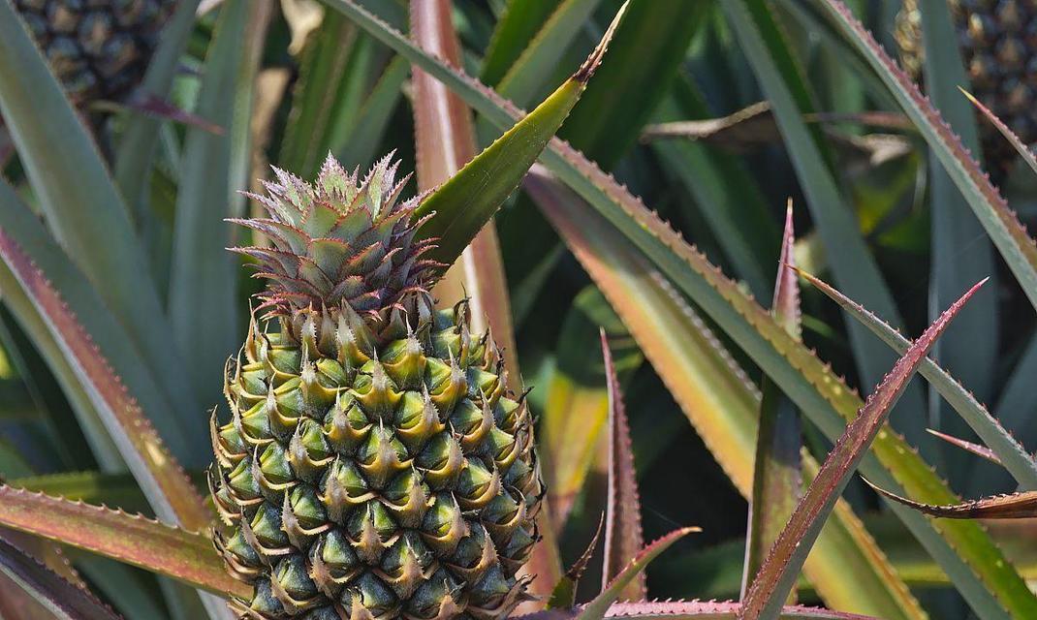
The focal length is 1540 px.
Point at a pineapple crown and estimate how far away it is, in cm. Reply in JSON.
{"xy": [340, 244], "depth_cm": 53.5}
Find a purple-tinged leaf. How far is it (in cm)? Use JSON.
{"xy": [775, 429], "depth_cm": 65.8}
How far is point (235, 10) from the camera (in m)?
0.854
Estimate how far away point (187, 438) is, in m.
0.803
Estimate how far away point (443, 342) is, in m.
0.558
